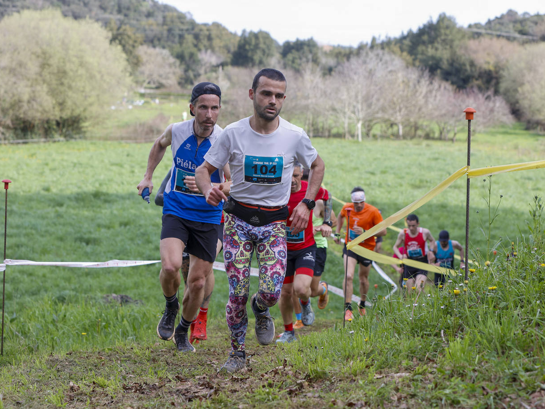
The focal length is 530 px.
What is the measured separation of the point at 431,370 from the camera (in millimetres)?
3774

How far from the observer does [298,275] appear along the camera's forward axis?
6844 millimetres

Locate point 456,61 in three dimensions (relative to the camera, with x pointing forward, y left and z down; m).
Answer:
(72.69, -25.09, -19.48)

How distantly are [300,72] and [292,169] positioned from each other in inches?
2793

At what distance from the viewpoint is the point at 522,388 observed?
10.9ft

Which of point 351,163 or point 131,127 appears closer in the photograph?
point 351,163

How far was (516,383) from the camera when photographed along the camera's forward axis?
336 cm

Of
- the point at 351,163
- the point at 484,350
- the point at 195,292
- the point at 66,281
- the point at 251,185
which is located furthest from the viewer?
the point at 351,163

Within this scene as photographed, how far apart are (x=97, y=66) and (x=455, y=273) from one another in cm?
4213

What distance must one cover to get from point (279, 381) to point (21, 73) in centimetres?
4001

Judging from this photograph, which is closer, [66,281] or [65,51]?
[66,281]

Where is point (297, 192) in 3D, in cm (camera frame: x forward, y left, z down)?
(689, -32, -15)

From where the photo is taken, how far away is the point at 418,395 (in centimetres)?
351

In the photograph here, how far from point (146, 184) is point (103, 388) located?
2.31m

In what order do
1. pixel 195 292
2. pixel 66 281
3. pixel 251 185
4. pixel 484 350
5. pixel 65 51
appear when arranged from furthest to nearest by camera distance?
1. pixel 65 51
2. pixel 66 281
3. pixel 195 292
4. pixel 251 185
5. pixel 484 350

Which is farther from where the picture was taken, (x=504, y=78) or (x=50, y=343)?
(x=504, y=78)

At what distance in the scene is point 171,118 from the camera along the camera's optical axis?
173ft

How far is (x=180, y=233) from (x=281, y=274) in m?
1.37

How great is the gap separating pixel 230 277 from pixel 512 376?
2400 mm

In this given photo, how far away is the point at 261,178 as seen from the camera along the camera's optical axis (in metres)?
4.67

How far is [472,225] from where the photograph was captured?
638 inches

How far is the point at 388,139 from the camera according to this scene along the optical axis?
51234 mm

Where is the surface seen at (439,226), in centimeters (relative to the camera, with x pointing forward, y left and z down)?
(1606, -503, 66)
